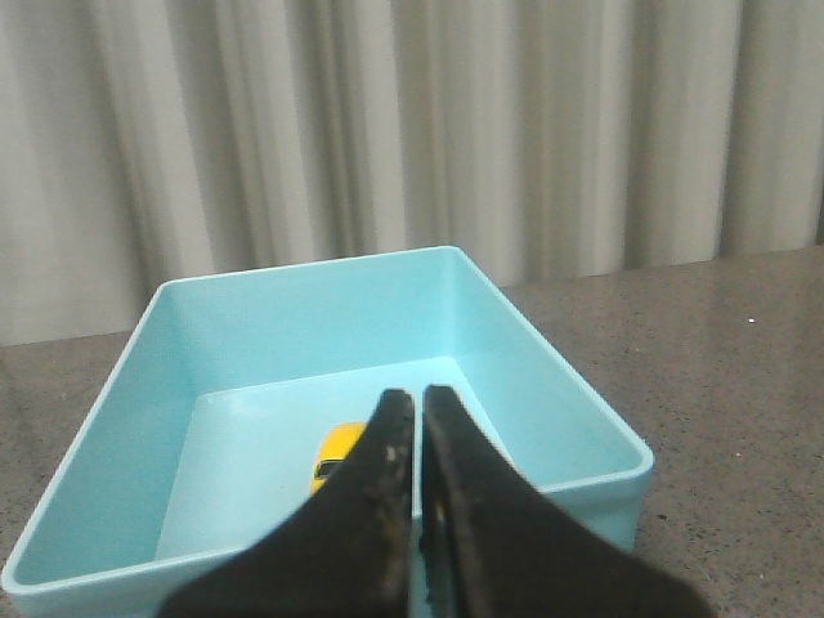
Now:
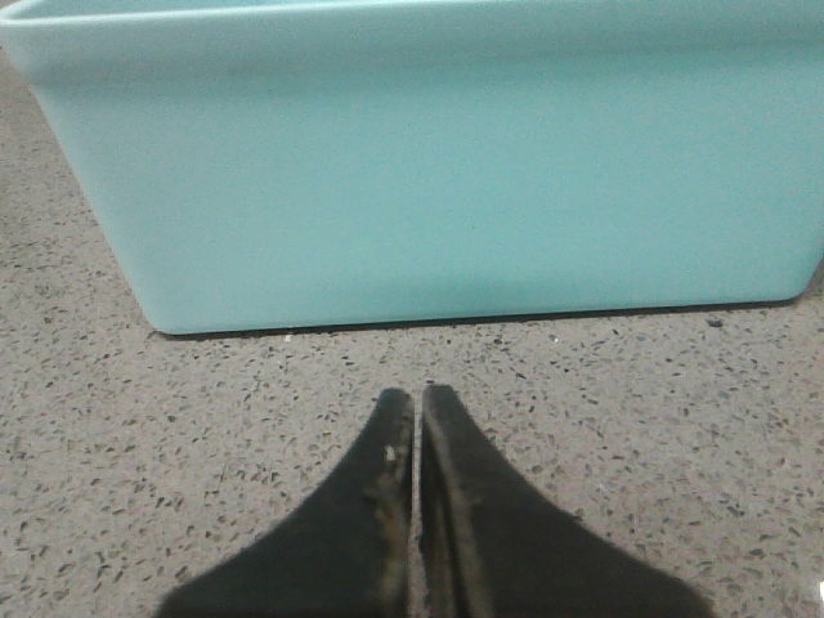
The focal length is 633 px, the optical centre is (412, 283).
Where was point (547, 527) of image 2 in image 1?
on the gripper
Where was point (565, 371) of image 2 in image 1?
out of view
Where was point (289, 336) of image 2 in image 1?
out of view
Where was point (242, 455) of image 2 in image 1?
out of view
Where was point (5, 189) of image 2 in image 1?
out of view
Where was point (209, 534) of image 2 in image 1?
out of view
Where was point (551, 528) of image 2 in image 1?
on the gripper
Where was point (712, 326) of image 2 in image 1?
out of view
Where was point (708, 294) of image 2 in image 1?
out of view
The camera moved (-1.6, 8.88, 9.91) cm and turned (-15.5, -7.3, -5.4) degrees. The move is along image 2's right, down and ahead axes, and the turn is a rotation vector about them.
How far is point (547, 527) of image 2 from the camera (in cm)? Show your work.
Match in image 1: it moves with the camera, so can't triangulate
Depth by eye ≈ 6.8 cm
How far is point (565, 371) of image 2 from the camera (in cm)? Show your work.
Match in image 1: out of view, so can't triangulate
Depth by eye ≈ 19.7 cm
